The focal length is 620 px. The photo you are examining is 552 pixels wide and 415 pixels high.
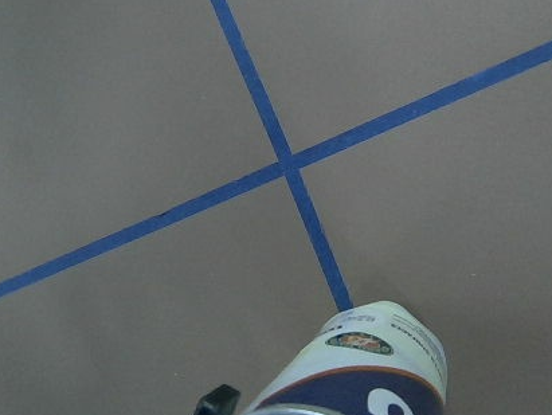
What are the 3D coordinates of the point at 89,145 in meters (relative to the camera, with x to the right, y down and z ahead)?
(-0.134, -0.044, 0.438)

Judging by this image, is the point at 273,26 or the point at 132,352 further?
the point at 132,352

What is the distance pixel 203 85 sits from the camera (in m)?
0.414

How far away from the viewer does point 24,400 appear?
462mm

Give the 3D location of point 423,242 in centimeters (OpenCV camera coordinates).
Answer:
(8.9, 2.1, 38.2)

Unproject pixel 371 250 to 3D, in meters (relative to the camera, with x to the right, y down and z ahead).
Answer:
(0.059, 0.026, 0.391)

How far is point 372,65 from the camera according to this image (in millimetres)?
385

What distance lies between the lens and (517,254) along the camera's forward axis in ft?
1.211

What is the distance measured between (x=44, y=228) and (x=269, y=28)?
21.8 cm

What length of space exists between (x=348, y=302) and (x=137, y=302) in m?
0.147

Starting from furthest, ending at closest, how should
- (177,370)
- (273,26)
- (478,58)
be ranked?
(177,370) > (273,26) > (478,58)

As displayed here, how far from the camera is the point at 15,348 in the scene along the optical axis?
462mm

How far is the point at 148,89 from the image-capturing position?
0.424 m

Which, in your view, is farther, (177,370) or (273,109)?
(177,370)

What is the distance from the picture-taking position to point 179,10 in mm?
415

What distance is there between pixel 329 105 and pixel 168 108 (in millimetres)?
112

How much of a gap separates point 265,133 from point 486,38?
0.147 meters

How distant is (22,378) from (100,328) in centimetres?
7.7

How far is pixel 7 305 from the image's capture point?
0.462 meters

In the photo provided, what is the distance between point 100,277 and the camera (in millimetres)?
441

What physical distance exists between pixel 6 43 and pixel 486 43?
340mm

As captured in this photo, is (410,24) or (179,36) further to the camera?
(179,36)

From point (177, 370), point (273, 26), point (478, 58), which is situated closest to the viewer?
point (478, 58)
